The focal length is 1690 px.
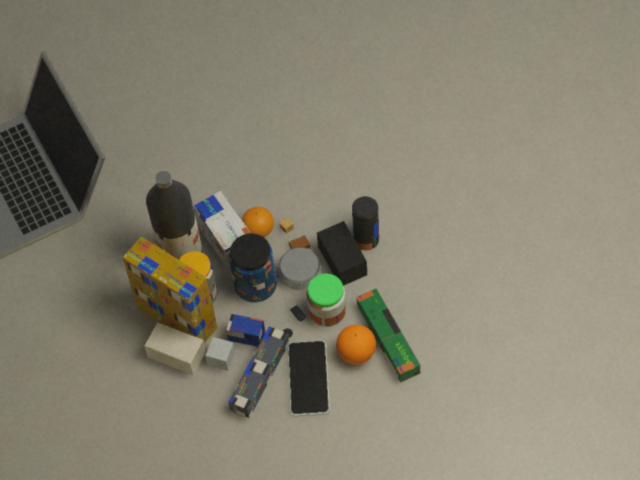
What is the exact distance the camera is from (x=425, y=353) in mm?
3345

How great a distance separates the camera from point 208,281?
131.49 inches

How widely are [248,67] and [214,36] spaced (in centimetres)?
11.8

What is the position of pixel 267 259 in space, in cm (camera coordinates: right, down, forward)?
(-10.3, 3.8, 331.1)

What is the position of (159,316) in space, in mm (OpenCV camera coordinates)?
(-321, 153, 3378)

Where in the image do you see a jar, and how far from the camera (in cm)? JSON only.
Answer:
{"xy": [326, 300], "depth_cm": 330.8}

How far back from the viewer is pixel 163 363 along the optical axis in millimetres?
3359

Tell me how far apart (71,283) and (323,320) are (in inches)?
20.98

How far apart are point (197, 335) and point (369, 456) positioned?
41.5 centimetres

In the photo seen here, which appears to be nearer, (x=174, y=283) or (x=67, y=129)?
(x=174, y=283)

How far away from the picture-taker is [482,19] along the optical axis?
12.332ft

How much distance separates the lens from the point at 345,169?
3.574m

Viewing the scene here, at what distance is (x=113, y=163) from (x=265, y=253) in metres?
0.485

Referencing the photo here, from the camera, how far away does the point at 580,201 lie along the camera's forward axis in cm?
350.7

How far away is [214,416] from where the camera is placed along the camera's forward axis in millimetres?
3297

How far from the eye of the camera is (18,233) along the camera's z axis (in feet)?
11.540

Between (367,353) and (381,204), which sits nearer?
(367,353)

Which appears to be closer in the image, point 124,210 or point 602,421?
point 602,421

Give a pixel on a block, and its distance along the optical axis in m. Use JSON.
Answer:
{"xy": [220, 353], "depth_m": 3.318}
